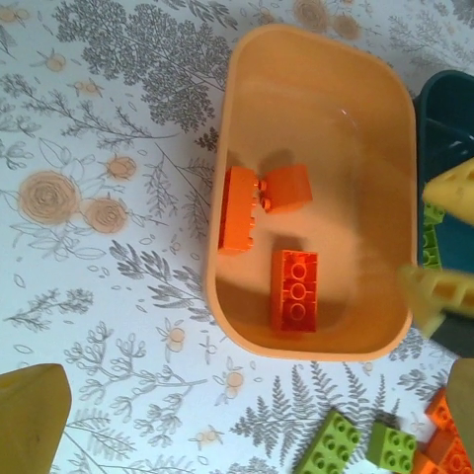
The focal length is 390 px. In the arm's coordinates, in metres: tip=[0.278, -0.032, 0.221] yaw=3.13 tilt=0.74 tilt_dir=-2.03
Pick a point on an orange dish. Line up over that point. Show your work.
Orange dish: at (382, 188)
Where the gripper would land: (154, 337)
Error right in the picture ≈ 0.186 m
Error up in the picture ≈ 0.124 m
Picture right, in the arm's axes = (cos(yaw), sin(yaw)) = (cos(3.13), sin(3.13)) = (-1.000, 0.012)
Picture up, in the arm's axes = (-sin(yaw), cos(yaw)) = (-0.012, -1.000)
Move = error right × picture right + error up × picture up = 0.186 × (-1.000, 0.012) + 0.124 × (-0.012, -1.000) = (-0.187, -0.122) m
New position = tip + move = (0.278, -0.032) + (-0.187, -0.122) = (0.091, -0.154) m
Distance to move = √((-0.187)² + (-0.122)²) = 0.223 m
Lined up before the move (within 0.02 m)? 0.223 ≥ 0.02, so no
